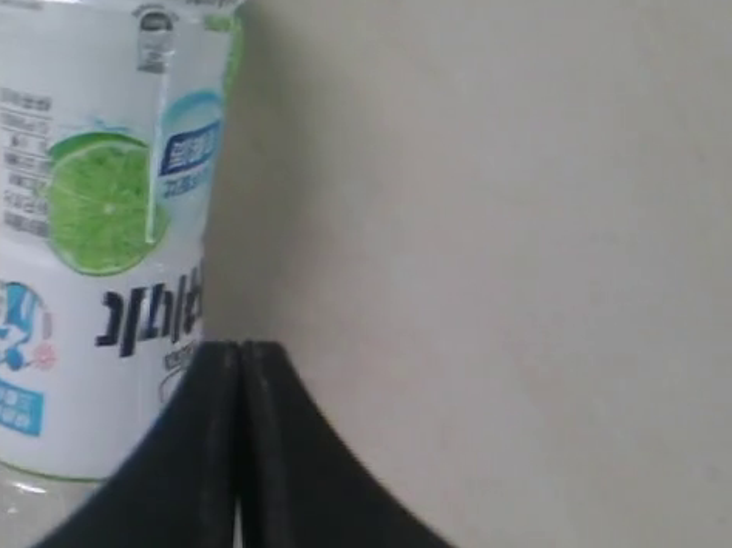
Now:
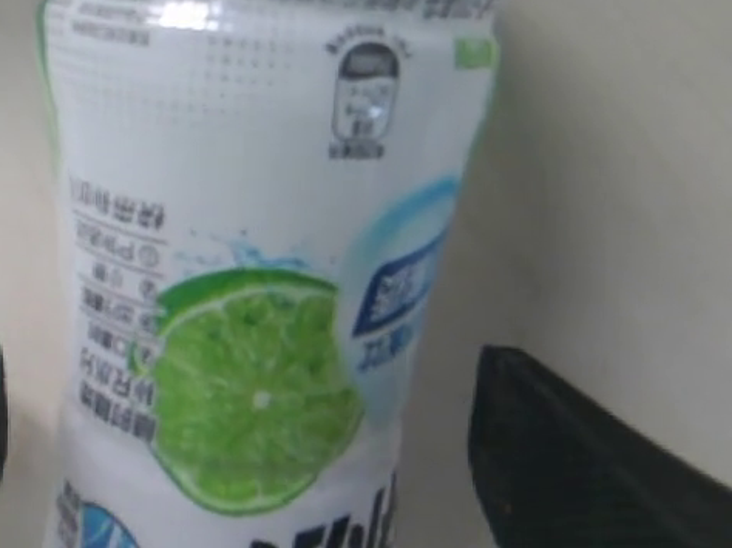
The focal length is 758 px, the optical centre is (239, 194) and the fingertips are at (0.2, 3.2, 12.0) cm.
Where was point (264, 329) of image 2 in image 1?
[107, 167]
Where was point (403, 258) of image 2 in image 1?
[186, 133]
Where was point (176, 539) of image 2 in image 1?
[63, 293]
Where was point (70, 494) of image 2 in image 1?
out of view
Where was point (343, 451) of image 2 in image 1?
[157, 243]
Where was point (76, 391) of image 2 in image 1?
[1, 218]
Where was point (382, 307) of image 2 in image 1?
[175, 161]
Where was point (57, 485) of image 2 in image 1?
out of view
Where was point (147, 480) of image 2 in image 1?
[45, 261]
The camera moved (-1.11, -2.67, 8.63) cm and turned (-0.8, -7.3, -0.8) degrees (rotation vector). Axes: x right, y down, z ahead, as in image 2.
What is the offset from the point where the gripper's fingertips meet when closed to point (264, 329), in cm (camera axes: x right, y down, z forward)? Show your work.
Same point in image 1: (107, 167)
Lens distortion: small
With the camera's turn undone = (107, 167) rotated by (0.8, 7.3, 0.8) degrees = (205, 156)
Parallax in y = 156 - 329 = -173 px
Pixels from centre = 156 - 194 = -38 px
Depth = (focal length * move down - pixels from centre * move ahead) / parallax = (758 * (-2.67) - (-38) * 8.63) / (-173) = (-2023.86 - (-327.94)) / (-173) = -1695.92 / (-173) = 9.8 cm
Right of the camera = (x - centre x) * depth / focal length = (264 - 239) * 9.8 / 758 = 0.3 cm
Down from the camera = (y - centre y) * depth / focal length = (329 - 194) * 9.8 / 758 = 1.7 cm
Offset = (right, down, depth) - fingertips = (0.3, 1.7, 9.8) - (0.2, 3.2, 12.0) = (0.1, -1.5, -2.2) cm
If I closed now, would that point be between the fingertips? no
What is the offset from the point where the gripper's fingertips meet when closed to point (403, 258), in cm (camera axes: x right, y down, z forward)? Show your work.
Same point in image 1: (186, 133)
Lens distortion: small
With the camera's turn undone = (186, 133) rotated by (0.8, 7.3, 0.8) degrees = (284, 122)
Parallax in y = 122 - 258 = -136 px
Pixels from centre = 122 - 194 = -72 px
Depth = (focal length * move down - pixels from centre * move ahead) / parallax = (758 * (-2.67) - (-72) * 8.63) / (-136) = (-2023.86 - (-621.36)) / (-136) = -1402.5 / (-136) = 10.3 cm
Right of the camera = (x - centre x) * depth / focal length = (403 - 239) * 10.3 / 758 = 2.2 cm
Down from the camera = (y - centre y) * depth / focal length = (258 - 194) * 10.3 / 758 = 0.9 cm
Offset = (right, down, depth) - fingertips = (2.2, 0.9, 10.3) - (0.2, 3.2, 12.0) = (2.0, -2.3, -1.7) cm
If I closed now, would that point be between the fingertips? no
